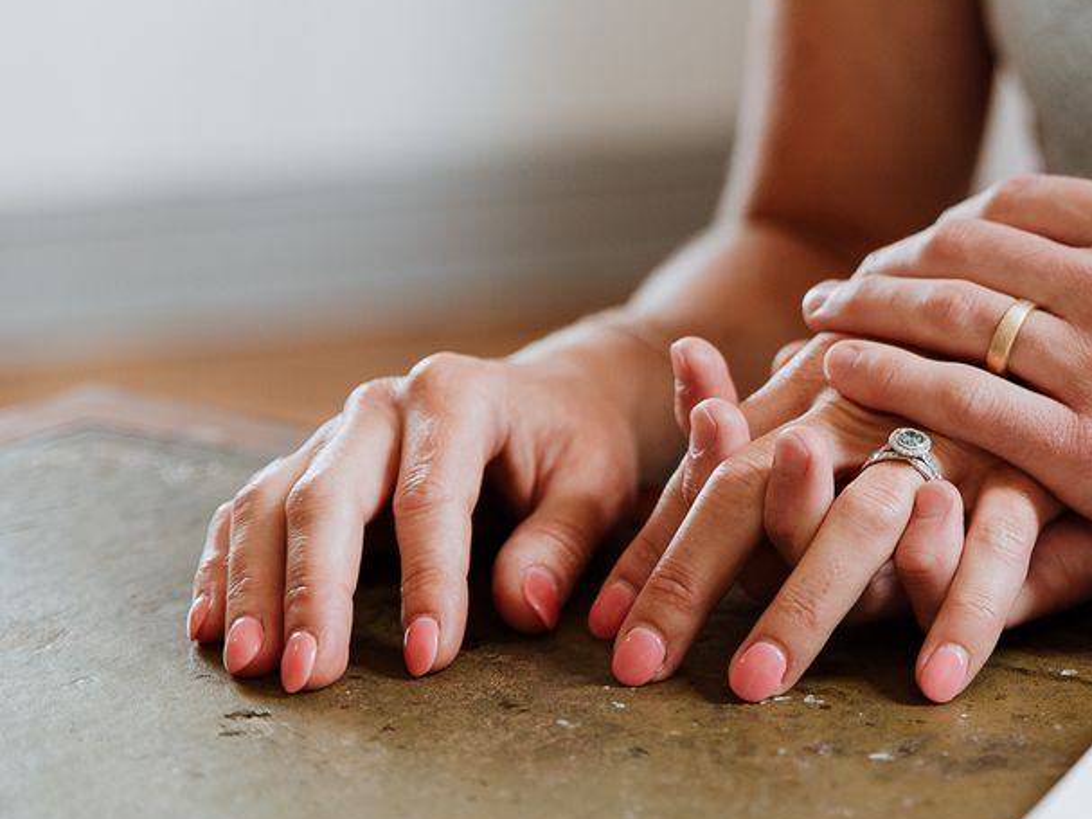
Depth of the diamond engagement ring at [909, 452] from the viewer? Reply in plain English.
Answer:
Measured from the camera, the diamond engagement ring at [909, 452] is 796mm away.
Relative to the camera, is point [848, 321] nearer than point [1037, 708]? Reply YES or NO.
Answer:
NO.
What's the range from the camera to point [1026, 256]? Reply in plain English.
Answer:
Point [1026, 256] appears at a camera distance of 825mm.
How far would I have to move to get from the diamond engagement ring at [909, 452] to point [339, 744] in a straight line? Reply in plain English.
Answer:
Between the diamond engagement ring at [909, 452] and point [339, 744], the distance is 185mm.
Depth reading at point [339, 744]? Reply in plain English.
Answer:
Point [339, 744] appears at a camera distance of 726mm.
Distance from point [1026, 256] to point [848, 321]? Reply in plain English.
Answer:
The Euclidean distance from point [848, 321] to point [1026, 256] measures 60mm.
